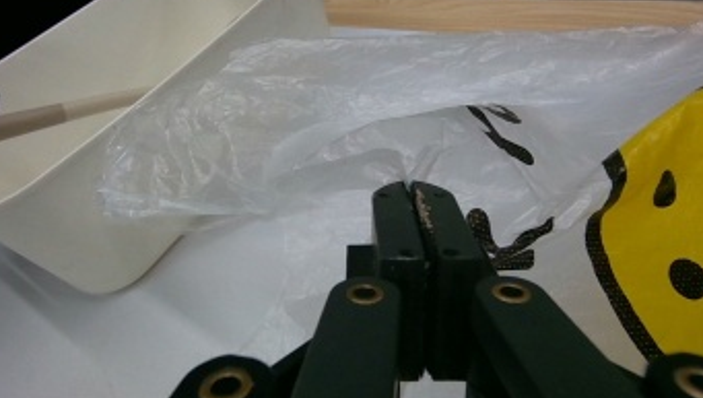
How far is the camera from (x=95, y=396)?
9.35 inches

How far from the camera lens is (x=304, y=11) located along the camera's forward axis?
12.10 inches

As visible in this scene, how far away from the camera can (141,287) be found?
27.8 centimetres

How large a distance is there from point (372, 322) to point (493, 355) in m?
0.017

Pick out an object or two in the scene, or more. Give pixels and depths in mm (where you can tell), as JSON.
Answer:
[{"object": "bin", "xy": [135, 38], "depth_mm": 412}, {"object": "bag", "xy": [341, 100]}]

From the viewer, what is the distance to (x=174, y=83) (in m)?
0.241

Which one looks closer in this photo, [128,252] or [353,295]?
[353,295]

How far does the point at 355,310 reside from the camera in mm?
66

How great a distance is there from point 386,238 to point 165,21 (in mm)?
429

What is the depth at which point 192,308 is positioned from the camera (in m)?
0.255

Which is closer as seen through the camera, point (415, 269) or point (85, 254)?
point (415, 269)

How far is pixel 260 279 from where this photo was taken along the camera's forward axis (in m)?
0.253

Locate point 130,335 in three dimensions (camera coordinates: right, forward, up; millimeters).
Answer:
(-123, 256, -76)

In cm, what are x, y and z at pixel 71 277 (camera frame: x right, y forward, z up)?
(-15.6, 25.4, -4.3)

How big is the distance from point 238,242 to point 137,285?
2.67 inches

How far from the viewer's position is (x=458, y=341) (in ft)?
0.250

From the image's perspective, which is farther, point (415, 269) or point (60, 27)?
point (60, 27)

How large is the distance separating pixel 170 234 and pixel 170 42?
9.53 inches
